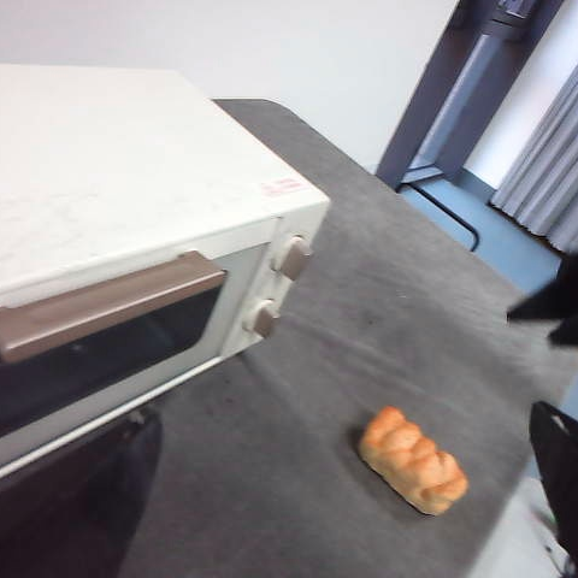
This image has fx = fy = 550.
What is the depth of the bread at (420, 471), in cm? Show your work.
Actual span ≈ 10.5 cm
Endpoints: (367, 425), (455, 501)
Span in the image = √((455 - 367)² + (501 - 425)²) = 116 px
Depth = focal length · actual span / span in the image = 550 · 10.5 / 116 = 49.8 cm
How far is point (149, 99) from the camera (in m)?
0.444
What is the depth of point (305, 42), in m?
1.145
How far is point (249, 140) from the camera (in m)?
0.466
